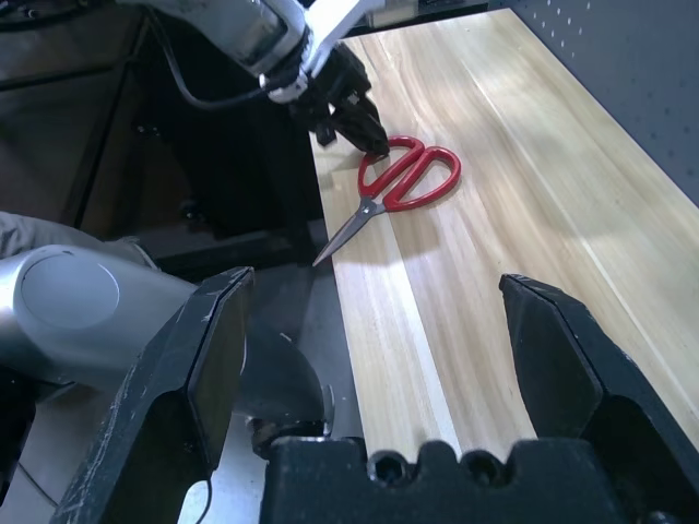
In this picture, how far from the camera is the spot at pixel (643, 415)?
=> 2.9 inches
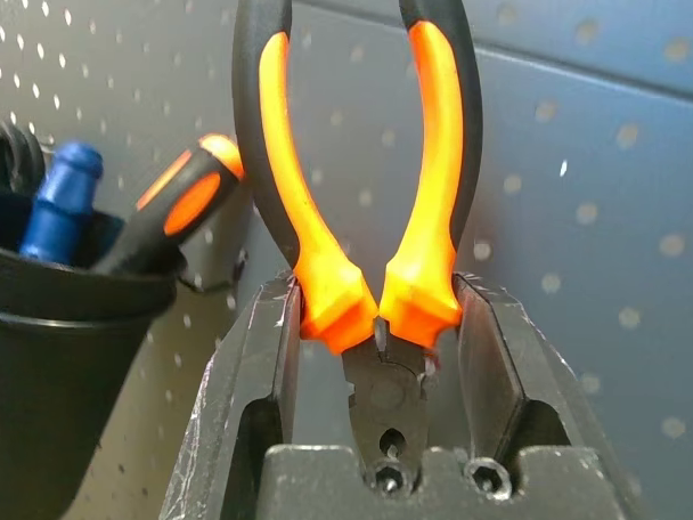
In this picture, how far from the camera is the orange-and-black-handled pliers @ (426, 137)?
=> 4.7 inches
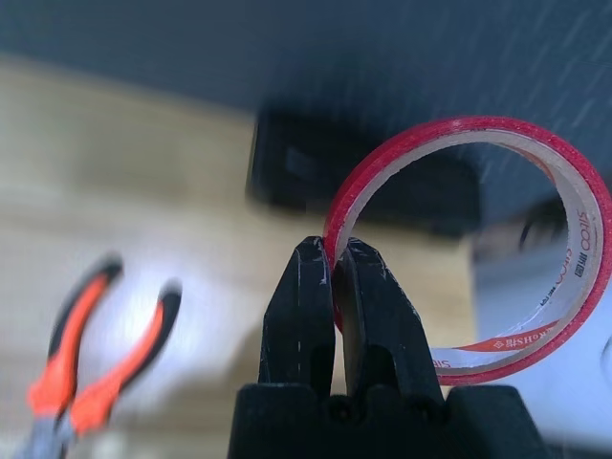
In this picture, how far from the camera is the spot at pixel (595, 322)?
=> 19.5 inches
